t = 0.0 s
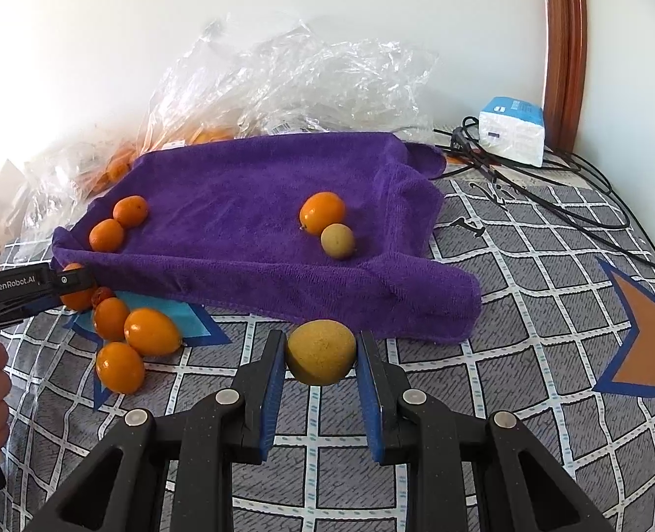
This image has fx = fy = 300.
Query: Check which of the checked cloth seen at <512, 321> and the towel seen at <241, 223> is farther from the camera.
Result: The towel
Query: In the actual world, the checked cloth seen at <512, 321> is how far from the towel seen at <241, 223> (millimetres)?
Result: 225 millimeters
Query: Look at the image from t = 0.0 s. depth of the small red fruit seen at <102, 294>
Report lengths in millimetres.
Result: 194 millimeters
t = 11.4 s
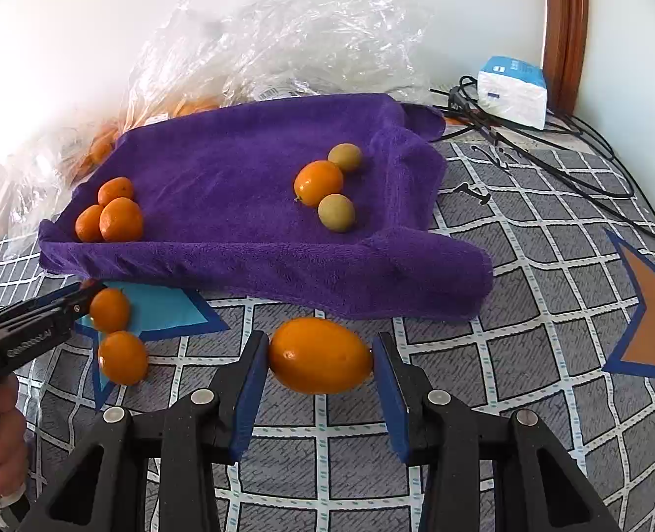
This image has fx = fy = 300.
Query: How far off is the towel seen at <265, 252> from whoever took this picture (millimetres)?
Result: 155 millimeters
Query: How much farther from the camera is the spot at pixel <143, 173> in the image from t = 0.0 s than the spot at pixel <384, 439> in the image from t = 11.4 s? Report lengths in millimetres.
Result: 209 millimeters
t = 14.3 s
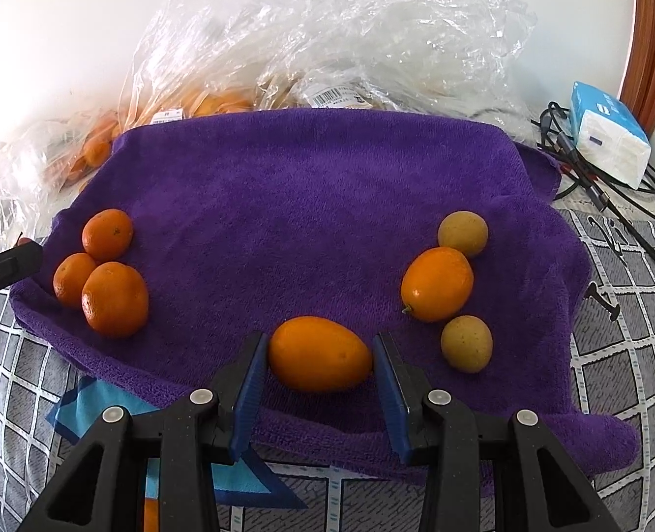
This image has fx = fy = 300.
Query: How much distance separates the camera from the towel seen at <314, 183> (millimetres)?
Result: 203 millimeters
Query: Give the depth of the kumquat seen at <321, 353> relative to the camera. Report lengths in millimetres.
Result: 107 millimeters
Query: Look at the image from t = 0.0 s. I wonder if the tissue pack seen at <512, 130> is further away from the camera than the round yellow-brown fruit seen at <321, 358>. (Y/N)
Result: Y
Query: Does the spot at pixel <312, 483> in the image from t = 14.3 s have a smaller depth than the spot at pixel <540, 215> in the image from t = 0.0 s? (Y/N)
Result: Y
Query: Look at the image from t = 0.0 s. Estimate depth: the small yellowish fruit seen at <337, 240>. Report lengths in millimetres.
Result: 204 millimeters
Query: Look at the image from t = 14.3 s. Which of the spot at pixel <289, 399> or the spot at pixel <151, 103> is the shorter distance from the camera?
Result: The spot at pixel <289, 399>
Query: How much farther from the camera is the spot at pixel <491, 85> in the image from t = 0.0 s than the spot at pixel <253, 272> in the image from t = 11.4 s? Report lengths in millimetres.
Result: 218 millimeters
